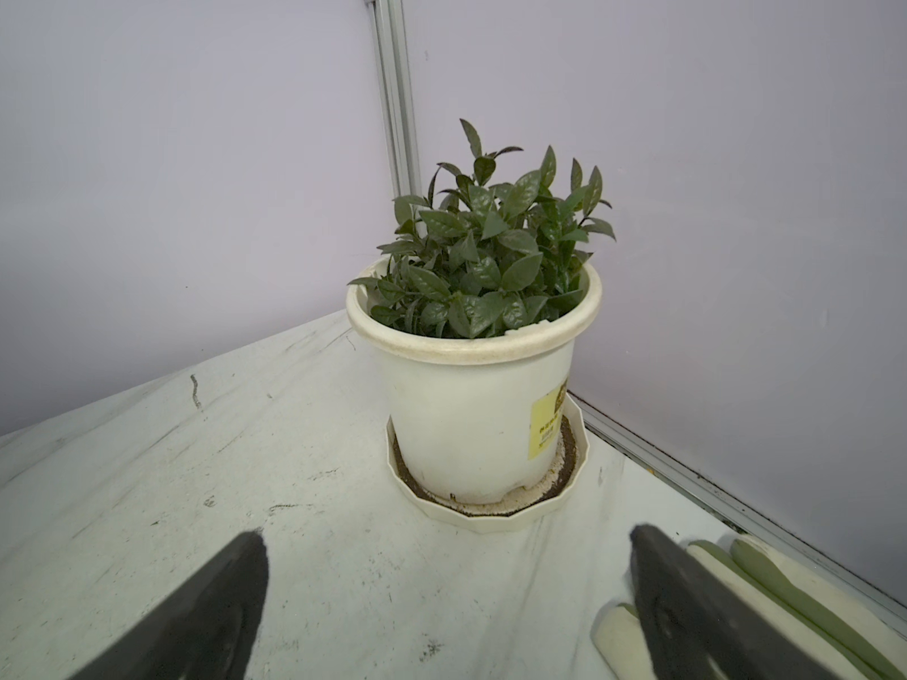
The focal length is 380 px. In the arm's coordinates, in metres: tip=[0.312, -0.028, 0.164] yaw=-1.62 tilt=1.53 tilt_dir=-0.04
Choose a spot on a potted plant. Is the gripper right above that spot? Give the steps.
Potted plant: at (476, 412)
Going straight down, the gripper lands: below the image
Gap right in the image ≈ 0.014 m
Gap up in the image ≈ 0.114 m
Image right, in the arm's axes = (cos(yaw), sin(yaw)) = (cos(-1.62), sin(-1.62)) = (-0.049, -0.999)
Image up, in the arm's axes = (-sin(yaw), cos(yaw)) = (0.999, -0.049)
Move = gap right × image right + gap up × image up = 0.014 × (-0.049, -0.999) + 0.114 × (0.999, -0.049) = (0.113, -0.020) m
Target = tip + move = (0.312, -0.028) + (0.113, -0.020) = (0.425, -0.048) m
Distance to move = √(0.113² + (-0.020)²) = 0.115 m
Lined up (within 0.02 m)? 0.115 ≥ 0.02, so no
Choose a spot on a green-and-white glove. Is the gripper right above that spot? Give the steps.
Green-and-white glove: at (782, 590)
Going straight down, the gripper lands: below the image
Gap right in the image ≈ 0.169 m
Gap up in the image ≈ 0.056 m
Image right, in the arm's axes = (cos(yaw), sin(yaw)) = (cos(-1.62), sin(-1.62)) = (-0.049, -0.999)
Image up, in the arm's axes = (-sin(yaw), cos(yaw)) = (0.999, -0.049)
Move = gap right × image right + gap up × image up = 0.169 × (-0.049, -0.999) + 0.056 × (0.999, -0.049) = (0.048, -0.172) m
Target = tip + move = (0.312, -0.028) + (0.048, -0.172) = (0.360, -0.200) m
Distance to move = √(0.048² + (-0.172)²) = 0.179 m
Lined up (within 0.02 m)? 0.179 ≥ 0.02, so no
